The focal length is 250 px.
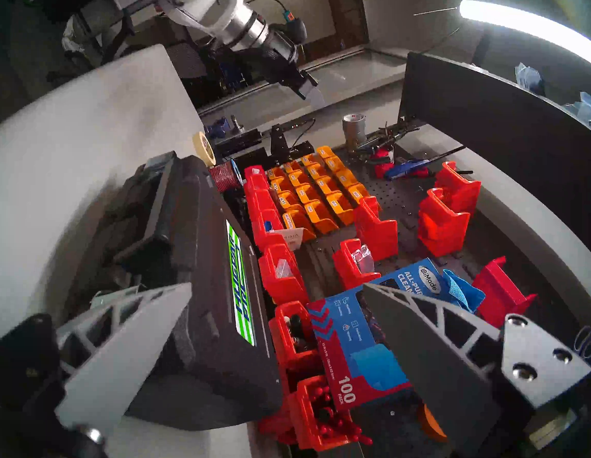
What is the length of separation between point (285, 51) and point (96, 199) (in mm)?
379

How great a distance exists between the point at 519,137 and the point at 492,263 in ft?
1.475

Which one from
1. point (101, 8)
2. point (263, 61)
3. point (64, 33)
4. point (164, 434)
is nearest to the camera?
point (164, 434)

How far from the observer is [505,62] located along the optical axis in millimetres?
912

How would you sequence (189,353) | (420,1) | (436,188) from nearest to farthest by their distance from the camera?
(189,353) → (436,188) → (420,1)

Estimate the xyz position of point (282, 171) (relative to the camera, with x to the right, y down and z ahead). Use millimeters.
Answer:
(-52, -237, 1017)

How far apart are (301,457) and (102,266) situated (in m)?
0.607

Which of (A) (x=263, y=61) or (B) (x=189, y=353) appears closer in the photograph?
(B) (x=189, y=353)

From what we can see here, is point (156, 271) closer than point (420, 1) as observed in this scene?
Yes

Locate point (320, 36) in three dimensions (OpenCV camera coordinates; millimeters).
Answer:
(397, -2826, 3362)

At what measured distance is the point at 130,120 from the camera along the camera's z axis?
0.373m

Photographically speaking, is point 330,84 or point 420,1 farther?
point 420,1

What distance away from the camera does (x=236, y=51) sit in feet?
1.270

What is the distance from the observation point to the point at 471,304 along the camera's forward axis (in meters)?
0.412

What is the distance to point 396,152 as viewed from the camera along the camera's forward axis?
1.000 metres

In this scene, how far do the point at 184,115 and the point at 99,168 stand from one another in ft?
1.829

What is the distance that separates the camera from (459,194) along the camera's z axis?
2.012 feet

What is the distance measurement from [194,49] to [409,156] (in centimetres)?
136.8

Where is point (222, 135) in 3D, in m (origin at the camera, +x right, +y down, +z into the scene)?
(-0.284, -0.366, 0.936)

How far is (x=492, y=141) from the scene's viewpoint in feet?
2.429

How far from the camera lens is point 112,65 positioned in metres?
0.353

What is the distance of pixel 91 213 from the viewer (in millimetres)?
227

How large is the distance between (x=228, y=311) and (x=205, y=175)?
0.560 feet
